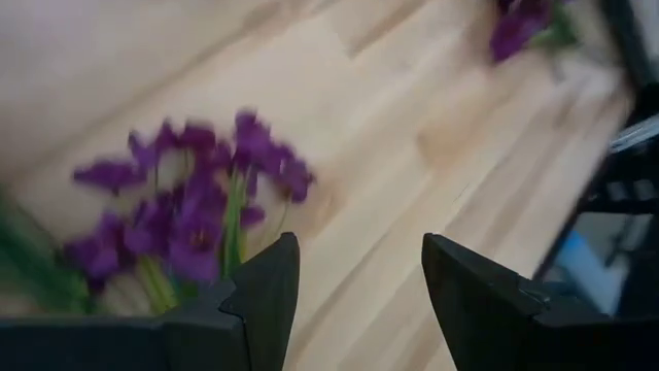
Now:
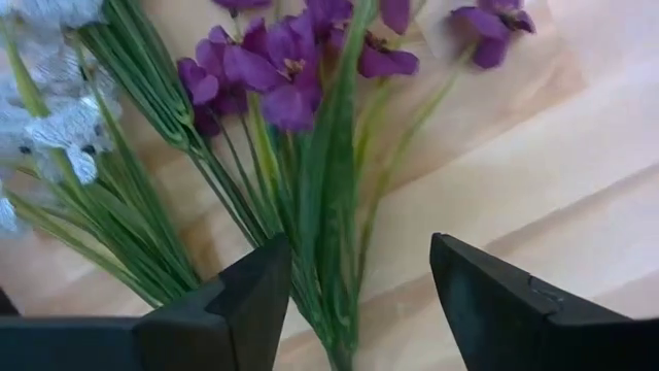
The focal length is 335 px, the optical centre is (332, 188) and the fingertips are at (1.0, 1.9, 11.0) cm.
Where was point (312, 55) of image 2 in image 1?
[207, 227]
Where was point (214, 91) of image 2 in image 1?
[114, 262]
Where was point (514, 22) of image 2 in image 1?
[307, 178]
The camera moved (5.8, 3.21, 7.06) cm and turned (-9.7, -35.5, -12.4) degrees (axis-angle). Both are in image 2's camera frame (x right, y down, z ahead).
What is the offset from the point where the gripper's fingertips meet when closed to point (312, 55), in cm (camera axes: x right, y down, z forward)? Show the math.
Match in image 1: (207, 227)
Lens distortion: small
Without the rotation = (207, 227) rotated by (9.7, 35.5, 12.4) degrees = (422, 164)
Disparity in x = 422 - 312 = 110 px
Pixels from centre = 422 - 332 = 90 px
Depth = (focal length * move right - pixels from centre * move ahead) / disparity = (335 * 5.8 - 90 * 7.06) / 110 = (1943 - 635.4) / 110 = 1307.6 / 110 = 11.9 cm
Right of the camera = (x - centre x) * depth / focal length = (312 - 332) * 11.9 / 335 = -0.7 cm
Down from the camera = (y - centre y) * depth / focal length = (55 - 188) * 11.9 / 335 = -4.7 cm
Offset = (right, down, depth) - fingertips = (-0.7, -4.7, 11.9) - (1.0, 1.9, 11.0) = (-1.7, -6.6, 0.9) cm
Would the fingertips close on that exact spot? no
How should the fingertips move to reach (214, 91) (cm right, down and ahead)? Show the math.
Match in image 1: (114, 262)
Lens distortion: small
Without the rotation = (114, 262) rotated by (9.7, 35.5, 12.4) degrees = (344, 176)
Disparity in x = 344 - 214 = 130 px
Pixels from centre = 344 - 332 = 12 px
Depth = (focal length * move right - pixels from centre * move ahead) / disparity = (335 * 5.8 - 12 * 7.06) / 130 = (1943 - 84.72) / 130 = 1858.28 / 130 = 14.3 cm
Right of the camera = (x - centre x) * depth / focal length = (214 - 332) * 14.3 / 335 = -5.0 cm
Down from the camera = (y - centre y) * depth / focal length = (91 - 188) * 14.3 / 335 = -4.1 cm
Offset = (right, down, depth) - fingertips = (-5.0, -4.1, 14.3) - (1.0, 1.9, 11.0) = (-6.0, -6.0, 3.3) cm
Would the fingertips close on that exact spot? no
